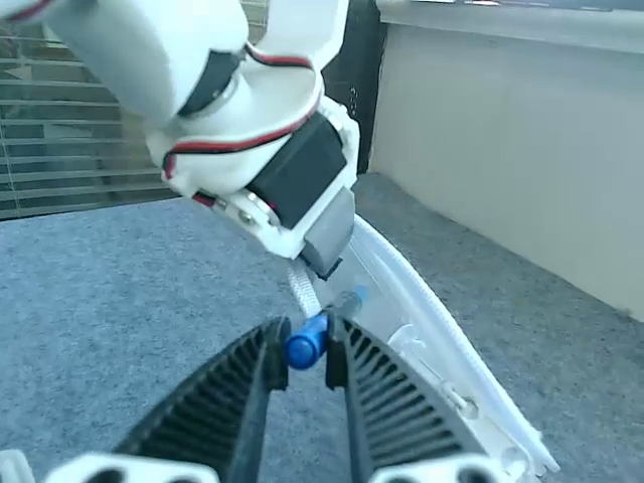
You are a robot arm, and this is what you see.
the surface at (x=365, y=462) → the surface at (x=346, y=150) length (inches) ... 3.9
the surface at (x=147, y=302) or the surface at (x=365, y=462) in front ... surface at (x=365, y=462)
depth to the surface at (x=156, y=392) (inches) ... 12.7
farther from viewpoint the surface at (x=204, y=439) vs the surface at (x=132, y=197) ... surface at (x=132, y=197)
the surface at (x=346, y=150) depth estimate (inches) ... 5.9
